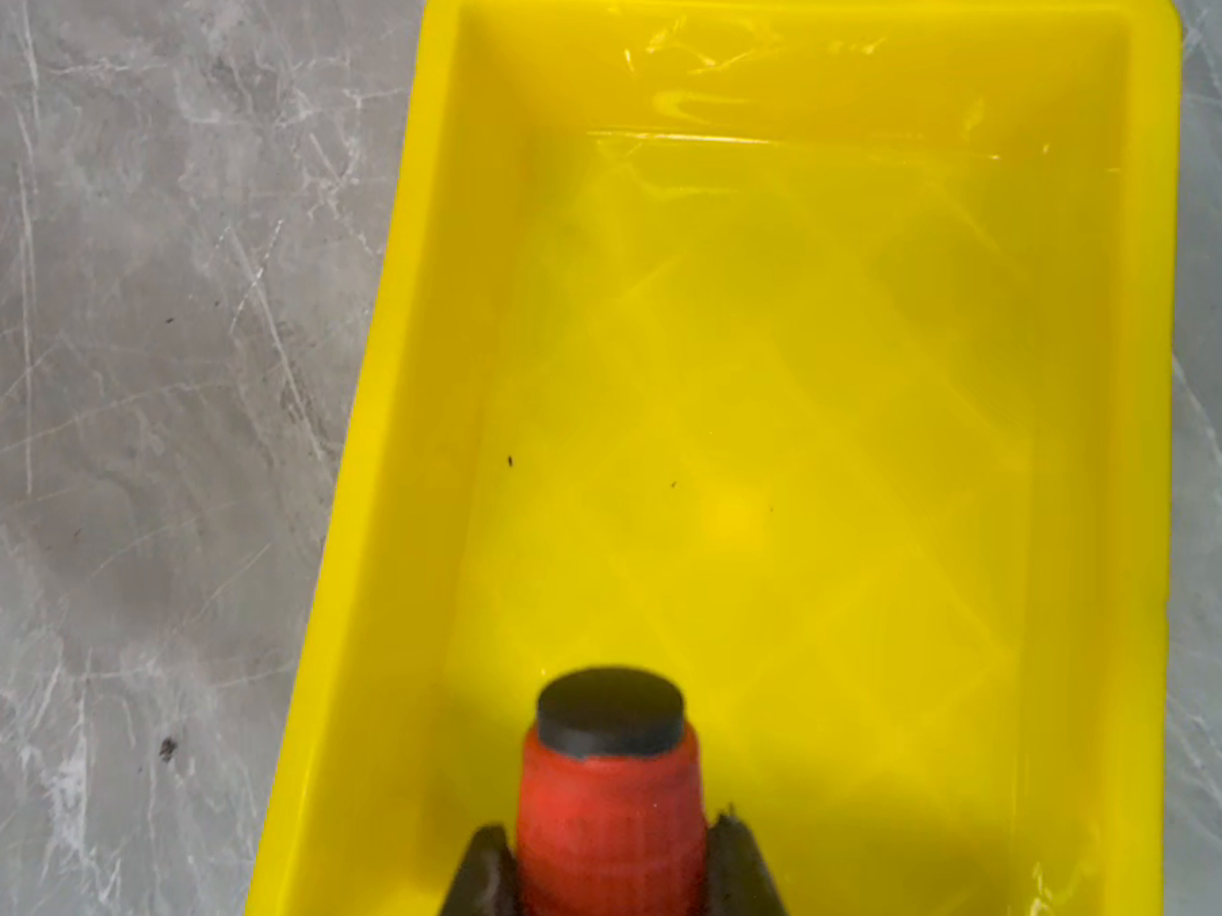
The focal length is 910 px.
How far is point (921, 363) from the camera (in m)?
0.26
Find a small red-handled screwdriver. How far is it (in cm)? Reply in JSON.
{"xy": [611, 805], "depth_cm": 7.6}
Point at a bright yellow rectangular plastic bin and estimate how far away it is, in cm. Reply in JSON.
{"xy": [756, 438], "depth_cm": 26.9}
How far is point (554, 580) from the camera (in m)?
0.27
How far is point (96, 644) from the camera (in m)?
0.30
